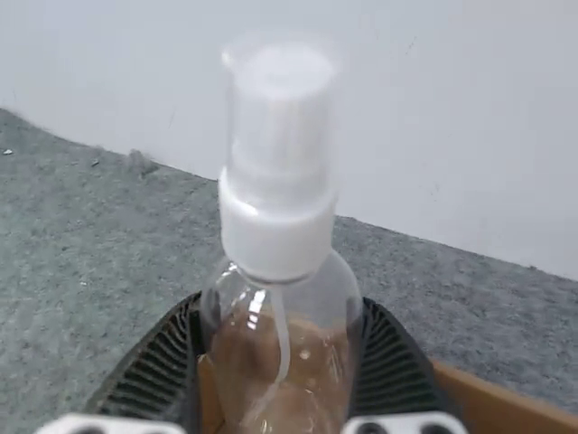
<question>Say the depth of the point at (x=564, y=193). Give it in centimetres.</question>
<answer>About 24.7 centimeters.</answer>
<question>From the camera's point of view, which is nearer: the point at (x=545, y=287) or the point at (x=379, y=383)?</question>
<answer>The point at (x=379, y=383).</answer>
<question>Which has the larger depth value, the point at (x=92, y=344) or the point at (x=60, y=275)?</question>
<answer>The point at (x=60, y=275).</answer>
